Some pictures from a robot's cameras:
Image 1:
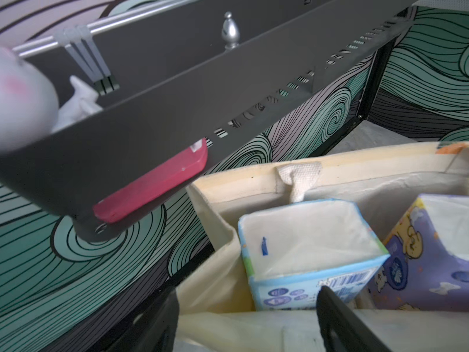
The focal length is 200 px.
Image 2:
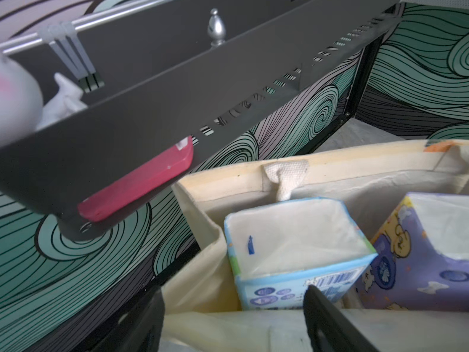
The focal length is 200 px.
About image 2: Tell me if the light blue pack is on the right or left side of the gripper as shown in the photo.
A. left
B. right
B.

